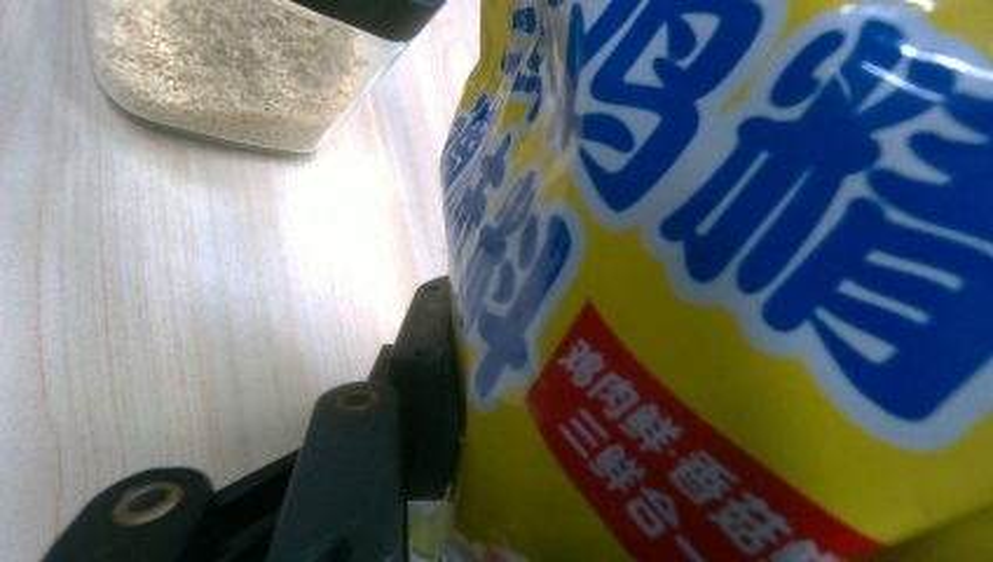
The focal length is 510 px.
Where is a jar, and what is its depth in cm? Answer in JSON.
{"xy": [235, 71], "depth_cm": 14.4}
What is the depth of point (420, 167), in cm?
22.9
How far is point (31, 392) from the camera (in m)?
0.117
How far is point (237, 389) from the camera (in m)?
0.146
